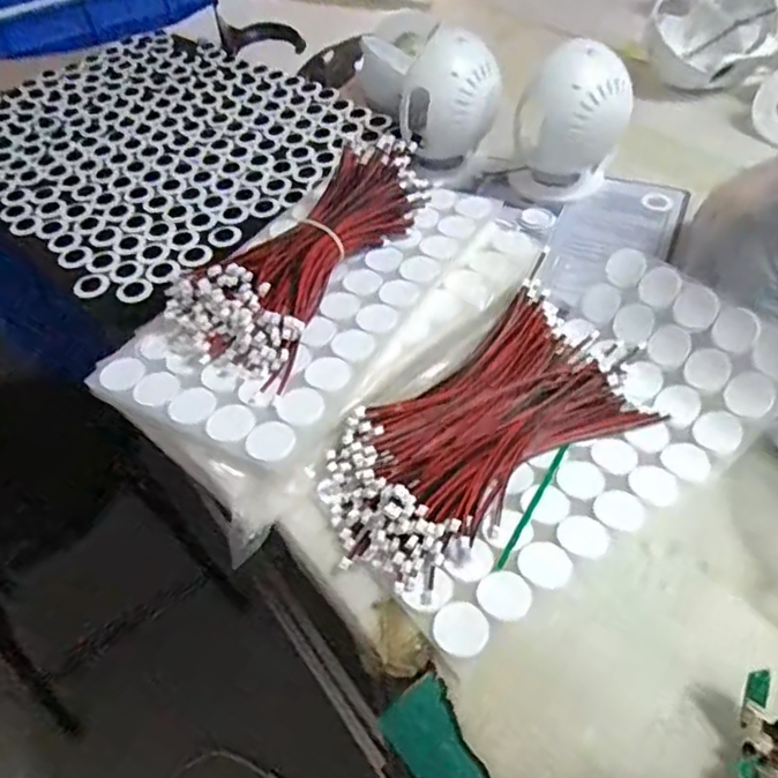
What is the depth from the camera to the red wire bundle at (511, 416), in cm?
44.8
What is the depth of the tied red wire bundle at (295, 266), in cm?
50.0
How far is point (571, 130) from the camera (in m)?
0.576
